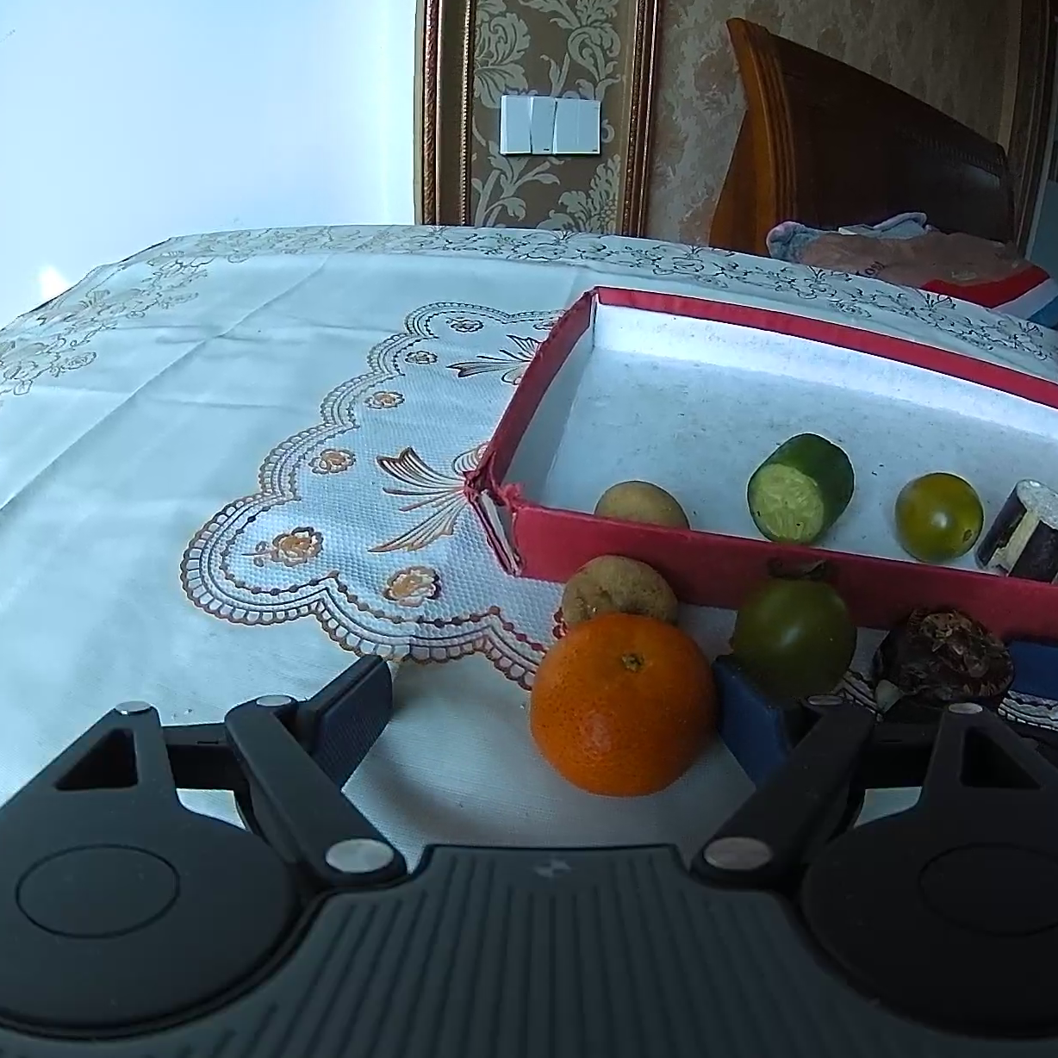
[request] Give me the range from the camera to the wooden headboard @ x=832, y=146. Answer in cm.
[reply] 111.4 cm
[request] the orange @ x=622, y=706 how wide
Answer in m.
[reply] 0.041 m
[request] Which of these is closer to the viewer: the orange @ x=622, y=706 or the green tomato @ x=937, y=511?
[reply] The orange
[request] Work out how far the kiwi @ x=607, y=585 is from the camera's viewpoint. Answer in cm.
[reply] 16.5 cm
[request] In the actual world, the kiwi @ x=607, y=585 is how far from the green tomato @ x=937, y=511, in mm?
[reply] 127 mm
